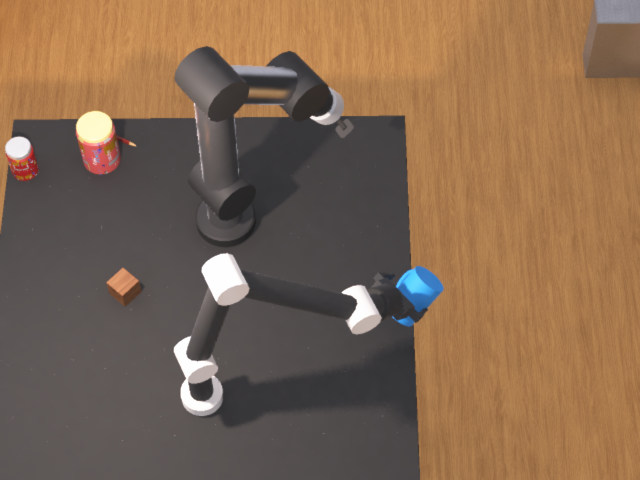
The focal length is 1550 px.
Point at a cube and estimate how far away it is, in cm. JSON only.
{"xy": [124, 287], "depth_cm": 343.8}
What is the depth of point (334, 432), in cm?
331.0
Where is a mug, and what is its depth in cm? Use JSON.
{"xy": [419, 289], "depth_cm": 333.7}
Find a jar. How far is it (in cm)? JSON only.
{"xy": [98, 142], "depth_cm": 354.4}
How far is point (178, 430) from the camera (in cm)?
331.6
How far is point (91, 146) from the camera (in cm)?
355.0
